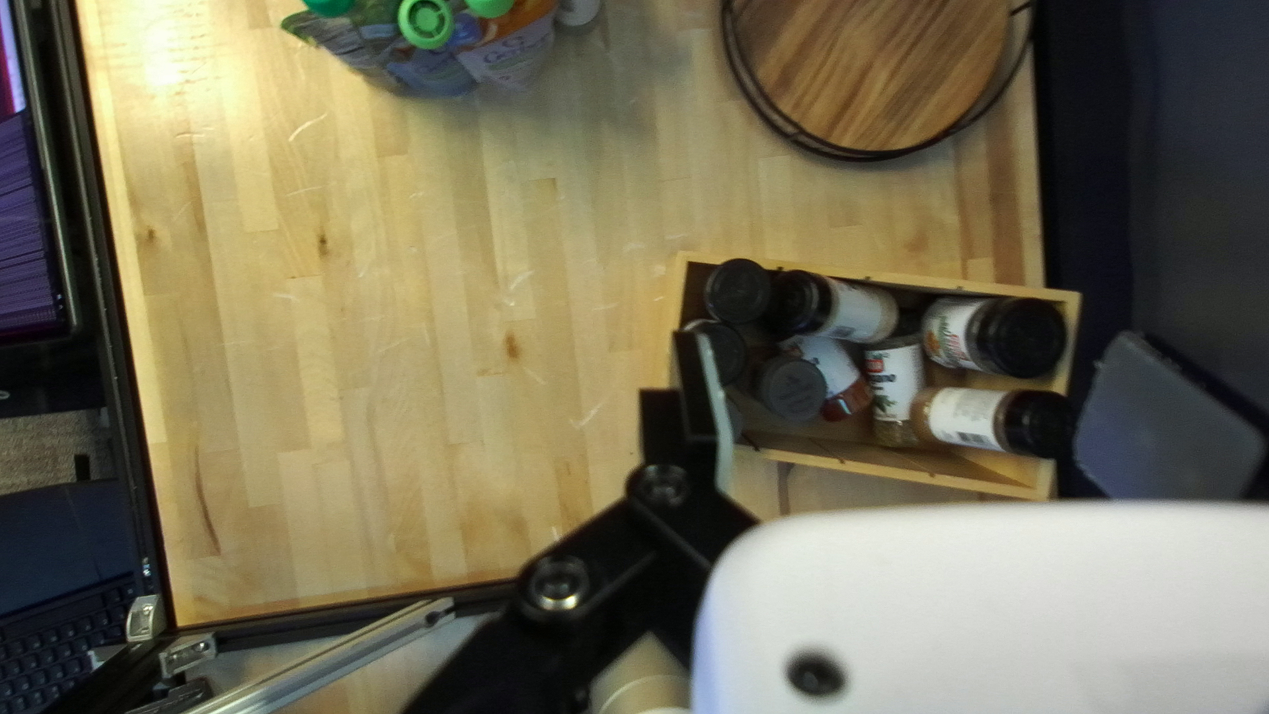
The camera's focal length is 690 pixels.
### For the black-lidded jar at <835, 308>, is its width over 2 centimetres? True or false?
true

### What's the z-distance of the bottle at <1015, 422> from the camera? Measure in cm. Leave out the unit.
45.8

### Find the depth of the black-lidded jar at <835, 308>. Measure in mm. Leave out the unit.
480

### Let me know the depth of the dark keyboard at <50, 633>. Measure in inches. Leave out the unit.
29.8

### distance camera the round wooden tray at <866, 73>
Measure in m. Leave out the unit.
0.555

